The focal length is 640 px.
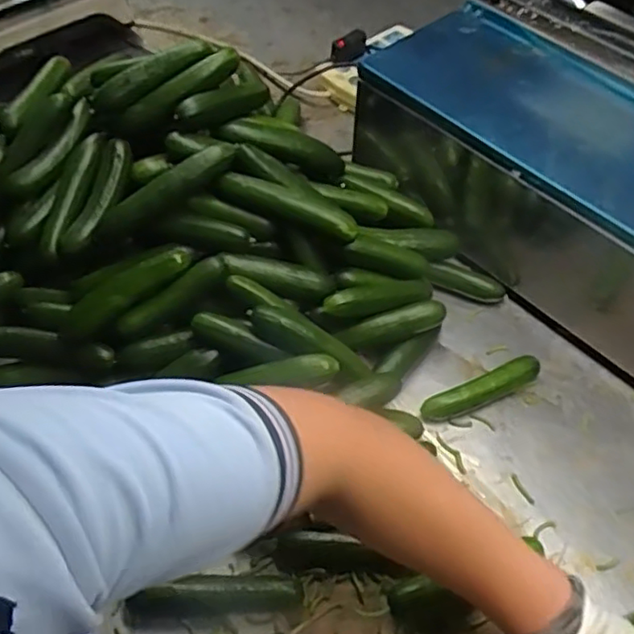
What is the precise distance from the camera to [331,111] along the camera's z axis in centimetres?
90.8

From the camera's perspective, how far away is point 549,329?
69.2 centimetres

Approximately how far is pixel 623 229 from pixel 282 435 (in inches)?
14.89

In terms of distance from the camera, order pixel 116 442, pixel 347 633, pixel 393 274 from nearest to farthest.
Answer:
pixel 116 442 < pixel 347 633 < pixel 393 274

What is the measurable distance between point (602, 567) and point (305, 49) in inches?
33.33

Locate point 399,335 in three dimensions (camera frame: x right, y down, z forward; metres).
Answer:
(0.082, 0.019, 0.640)

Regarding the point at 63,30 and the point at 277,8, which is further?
the point at 277,8

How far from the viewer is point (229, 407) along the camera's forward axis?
325 mm

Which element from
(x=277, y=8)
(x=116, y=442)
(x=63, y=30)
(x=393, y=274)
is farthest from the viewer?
(x=277, y=8)

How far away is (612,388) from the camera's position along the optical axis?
2.148 feet

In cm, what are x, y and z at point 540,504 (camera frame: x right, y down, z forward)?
(20.3, 17.0, 58.2)

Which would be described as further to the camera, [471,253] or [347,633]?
[471,253]

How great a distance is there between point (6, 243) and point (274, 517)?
468mm

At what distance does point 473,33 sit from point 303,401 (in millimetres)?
544

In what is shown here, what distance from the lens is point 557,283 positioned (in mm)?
717

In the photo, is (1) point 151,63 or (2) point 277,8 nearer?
(1) point 151,63

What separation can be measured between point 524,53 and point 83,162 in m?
0.491

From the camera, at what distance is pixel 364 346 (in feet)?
2.087

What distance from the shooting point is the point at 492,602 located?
41.3 centimetres

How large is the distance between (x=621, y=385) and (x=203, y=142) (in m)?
0.491

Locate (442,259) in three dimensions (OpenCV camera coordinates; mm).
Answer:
(137, -63, 701)

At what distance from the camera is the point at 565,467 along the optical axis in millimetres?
601

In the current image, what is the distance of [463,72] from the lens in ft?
2.278
